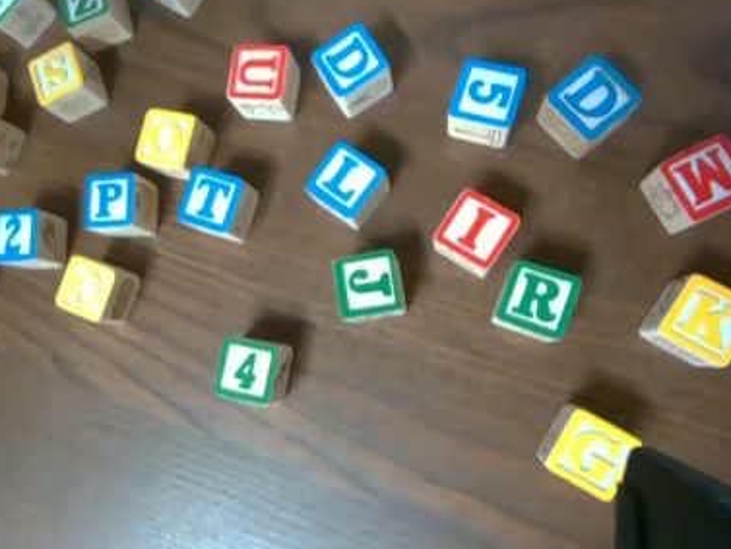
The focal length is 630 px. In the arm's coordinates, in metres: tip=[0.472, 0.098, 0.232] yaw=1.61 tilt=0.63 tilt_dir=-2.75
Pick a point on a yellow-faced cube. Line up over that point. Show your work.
Yellow-faced cube: at (584, 449)
Where the gripper would land: (393, 428)
Offset right in the image ≈ 0.084 m
Offset up in the image ≈ -0.005 m
Image right, in the arm's axes = (cos(yaw), sin(yaw)) = (cos(1.61), sin(1.61)) = (-0.039, 0.999)
Image up, in the arm's axes = (-sin(yaw), cos(yaw)) = (-0.999, -0.039)
Move = offset right × image right + offset up × image up = 0.084 × (-0.039, 0.999) + (-0.005) × (-0.999, -0.039) = (0.002, 0.084) m
Goal = tip + move = (0.472, 0.098) + (0.002, 0.084) = (0.474, 0.182) m
Length of the move = √(0.002² + 0.084²) = 0.084 m
Lined up before the move (within 0.02 m)? 0.084 ≥ 0.02, so no
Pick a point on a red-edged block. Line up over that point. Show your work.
Red-edged block: at (476, 231)
Where the gripper would land: (393, 428)
Offset right in the image ≈ 0.043 m
Offset up in the image ≈ 0.091 m
Image right, in the arm's axes = (cos(yaw), sin(yaw)) = (cos(1.61), sin(1.61)) = (-0.039, 0.999)
Image up, in the arm's axes = (-sin(yaw), cos(yaw)) = (-0.999, -0.039)
Move = offset right × image right + offset up × image up = 0.043 × (-0.039, 0.999) + 0.091 × (-0.999, -0.039) = (-0.093, 0.039) m
Goal = tip + move = (0.472, 0.098) + (-0.093, 0.039) = (0.379, 0.137) m
Length of the move = √((-0.093)² + 0.039²) = 0.101 m
Lined up before the move (within 0.02 m)? 0.101 ≥ 0.02, so no
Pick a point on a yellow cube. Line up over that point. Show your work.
Yellow cube: at (97, 291)
Where the gripper would land: (393, 428)
Offset right in the image ≈ -0.153 m
Offset up in the image ≈ 0.070 m
Image right, in the arm's axes = (cos(yaw), sin(yaw)) = (cos(1.61), sin(1.61)) = (-0.039, 0.999)
Image up, in the arm's axes = (-sin(yaw), cos(yaw)) = (-0.999, -0.039)
Move = offset right × image right + offset up × image up = -0.153 × (-0.039, 0.999) + 0.070 × (-0.999, -0.039) = (-0.064, -0.156) m
Goal = tip + move = (0.472, 0.098) + (-0.064, -0.156) = (0.408, -0.058) m
Length of the move = √((-0.064)² + (-0.156)²) = 0.169 m
Lined up before the move (within 0.02 m)? 0.169 ≥ 0.02, so no
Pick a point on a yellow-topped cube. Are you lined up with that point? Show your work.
Yellow-topped cube: at (175, 138)
Where the gripper would land: (393, 428)
Offset right in the image ≈ -0.109 m
Offset up in the image ≈ 0.151 m
Image right, in the arm's axes = (cos(yaw), sin(yaw)) = (cos(1.61), sin(1.61)) = (-0.039, 0.999)
Image up, in the arm's axes = (-sin(yaw), cos(yaw)) = (-0.999, -0.039)
Move = offset right × image right + offset up × image up = -0.109 × (-0.039, 0.999) + 0.151 × (-0.999, -0.039) = (-0.147, -0.115) m
Goal = tip + move = (0.472, 0.098) + (-0.147, -0.115) = (0.325, -0.017) m
Length of the move = √((-0.147)² + (-0.115)²) = 0.187 m
Lined up (within 0.02 m)? 0.187 ≥ 0.02, so no
